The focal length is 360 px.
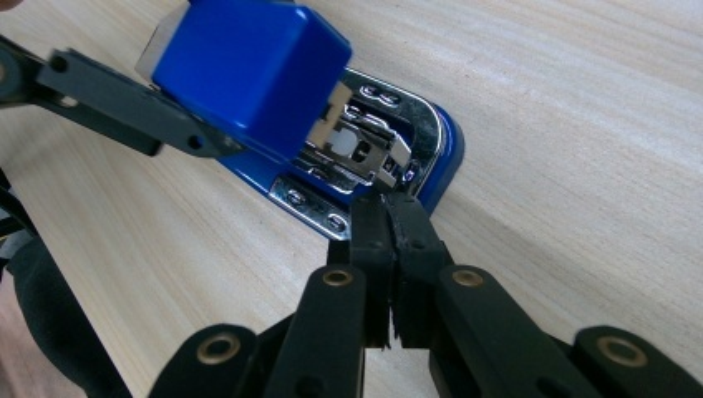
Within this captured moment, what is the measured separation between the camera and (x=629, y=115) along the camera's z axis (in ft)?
0.346

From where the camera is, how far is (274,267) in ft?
0.463

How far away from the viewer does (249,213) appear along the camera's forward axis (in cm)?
15.1

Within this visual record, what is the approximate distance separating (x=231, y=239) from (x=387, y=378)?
0.083 metres

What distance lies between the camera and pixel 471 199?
0.386 feet

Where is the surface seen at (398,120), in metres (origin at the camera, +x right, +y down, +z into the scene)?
(0.016, -0.026, 0.118)

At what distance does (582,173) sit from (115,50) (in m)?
0.253

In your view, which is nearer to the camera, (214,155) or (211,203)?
(214,155)

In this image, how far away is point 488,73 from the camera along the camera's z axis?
12.5 centimetres

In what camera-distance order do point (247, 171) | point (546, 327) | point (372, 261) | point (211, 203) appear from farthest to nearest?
point (211, 203)
point (247, 171)
point (546, 327)
point (372, 261)

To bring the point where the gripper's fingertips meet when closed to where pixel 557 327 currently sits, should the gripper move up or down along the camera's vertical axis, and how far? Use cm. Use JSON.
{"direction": "down", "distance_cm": 2.8}

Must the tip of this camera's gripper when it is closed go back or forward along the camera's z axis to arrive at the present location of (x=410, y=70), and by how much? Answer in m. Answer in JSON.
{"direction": "forward", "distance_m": 0.024}

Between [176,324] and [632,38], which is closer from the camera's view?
[632,38]

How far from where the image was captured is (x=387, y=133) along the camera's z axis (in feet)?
0.370

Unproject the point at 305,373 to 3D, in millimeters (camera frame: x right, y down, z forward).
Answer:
(-5, 19, 39)

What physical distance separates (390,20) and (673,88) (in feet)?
0.316

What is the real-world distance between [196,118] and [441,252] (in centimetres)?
5.6

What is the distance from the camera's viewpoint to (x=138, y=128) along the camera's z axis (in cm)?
7.3

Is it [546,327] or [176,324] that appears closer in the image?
[546,327]

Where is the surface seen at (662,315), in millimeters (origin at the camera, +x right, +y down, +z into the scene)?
(81, 30, 93)

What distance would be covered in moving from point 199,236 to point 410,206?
11.3 cm

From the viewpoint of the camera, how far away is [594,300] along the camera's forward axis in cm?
9.9

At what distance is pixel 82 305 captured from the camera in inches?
7.12

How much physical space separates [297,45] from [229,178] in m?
0.116

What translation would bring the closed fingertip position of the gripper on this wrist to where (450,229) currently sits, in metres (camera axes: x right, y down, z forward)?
(0.024, 0.002, 0.006)

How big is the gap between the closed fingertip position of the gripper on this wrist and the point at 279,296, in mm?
52

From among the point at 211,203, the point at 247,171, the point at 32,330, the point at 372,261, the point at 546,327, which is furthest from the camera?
the point at 32,330
